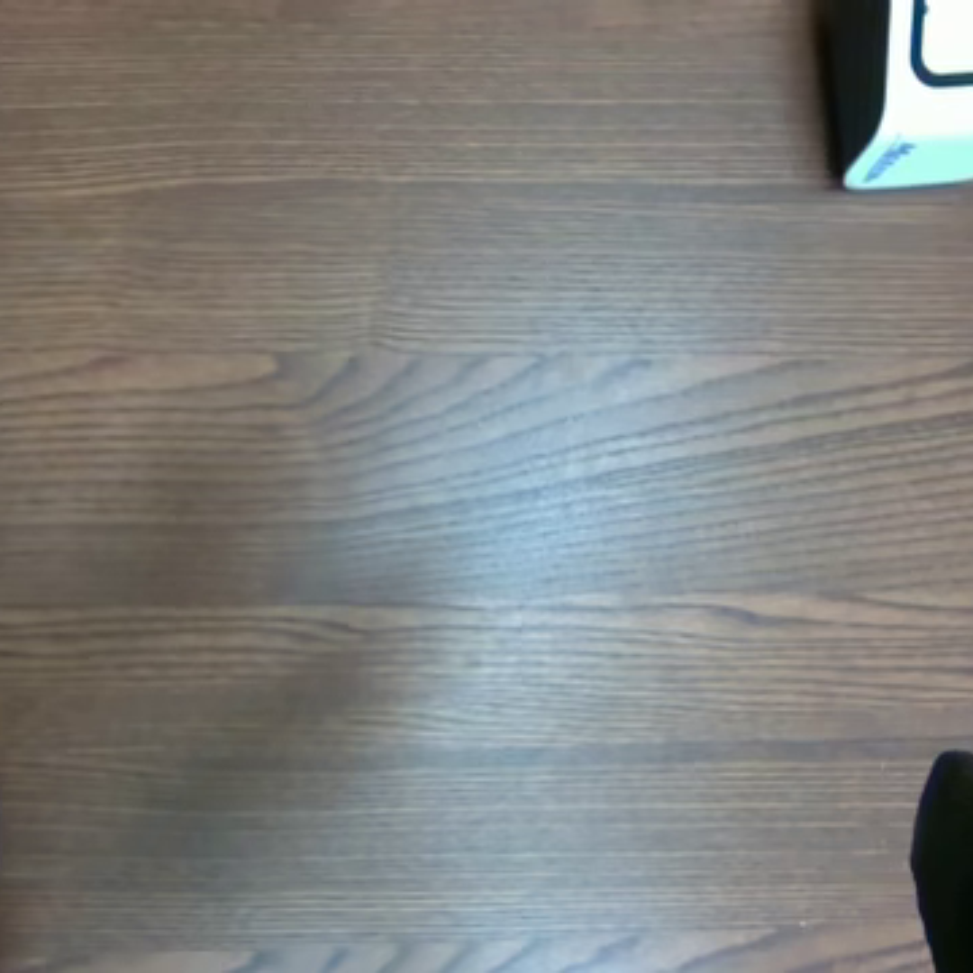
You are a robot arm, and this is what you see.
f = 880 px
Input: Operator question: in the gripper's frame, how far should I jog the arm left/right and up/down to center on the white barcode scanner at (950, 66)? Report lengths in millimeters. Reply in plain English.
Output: To center the white barcode scanner at (950, 66) on the tool axis, the gripper moves 230 mm right and 71 mm up.
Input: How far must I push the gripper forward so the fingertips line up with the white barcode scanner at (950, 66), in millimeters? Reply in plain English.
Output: Depth-wise, along the approach, the white barcode scanner at (950, 66) lies in front of the fingers by 369 mm.
